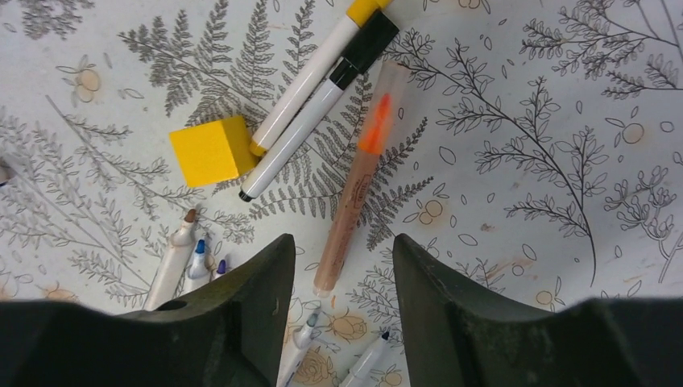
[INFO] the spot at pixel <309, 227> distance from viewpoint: 18 cm
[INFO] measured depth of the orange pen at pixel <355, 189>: 16 cm
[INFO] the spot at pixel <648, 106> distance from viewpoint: 15 cm
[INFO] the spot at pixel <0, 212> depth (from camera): 19 cm
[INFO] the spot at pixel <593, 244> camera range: 17 cm
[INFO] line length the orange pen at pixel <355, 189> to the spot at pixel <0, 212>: 20 cm
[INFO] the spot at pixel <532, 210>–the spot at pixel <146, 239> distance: 20 cm
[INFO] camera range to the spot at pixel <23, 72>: 17 cm
